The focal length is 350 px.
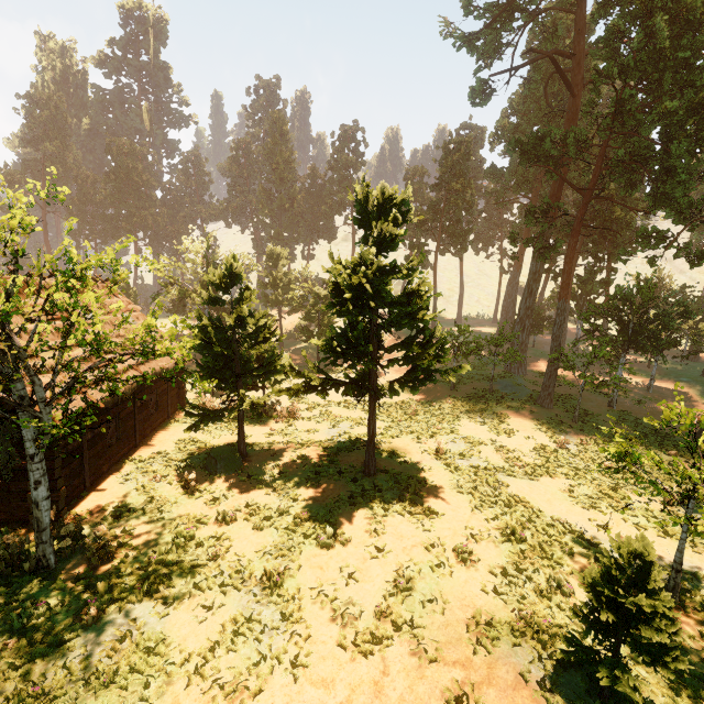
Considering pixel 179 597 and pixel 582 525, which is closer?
pixel 179 597

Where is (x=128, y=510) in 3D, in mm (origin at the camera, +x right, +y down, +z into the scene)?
(-7929, 5630, 12469)

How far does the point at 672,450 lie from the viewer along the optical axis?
19.8 meters

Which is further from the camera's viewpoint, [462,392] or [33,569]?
[462,392]

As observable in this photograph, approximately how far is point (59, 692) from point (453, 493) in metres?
11.9

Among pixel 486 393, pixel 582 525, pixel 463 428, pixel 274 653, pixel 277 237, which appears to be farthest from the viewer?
pixel 277 237

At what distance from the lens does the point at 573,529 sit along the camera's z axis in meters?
11.9

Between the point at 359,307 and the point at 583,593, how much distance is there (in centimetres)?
1060

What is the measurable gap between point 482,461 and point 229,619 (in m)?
12.0

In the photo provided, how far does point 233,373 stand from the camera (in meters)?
16.2

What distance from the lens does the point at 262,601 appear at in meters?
9.24

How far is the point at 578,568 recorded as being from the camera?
10492mm

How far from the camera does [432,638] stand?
8.34 metres

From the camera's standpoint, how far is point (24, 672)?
736cm

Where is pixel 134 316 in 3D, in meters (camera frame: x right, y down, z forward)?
(-12.70, -2.09, 20.58)

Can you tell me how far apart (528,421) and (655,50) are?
69.0 ft

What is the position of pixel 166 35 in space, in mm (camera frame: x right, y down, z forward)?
(-38011, -64856, 72188)

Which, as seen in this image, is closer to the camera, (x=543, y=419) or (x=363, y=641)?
(x=363, y=641)

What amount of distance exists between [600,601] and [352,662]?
537cm

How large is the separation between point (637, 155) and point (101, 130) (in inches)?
3588

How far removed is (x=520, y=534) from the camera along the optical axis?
1157cm

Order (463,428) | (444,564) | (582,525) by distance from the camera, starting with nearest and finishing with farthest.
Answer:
1. (444,564)
2. (582,525)
3. (463,428)

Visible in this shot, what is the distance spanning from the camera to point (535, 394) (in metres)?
26.5
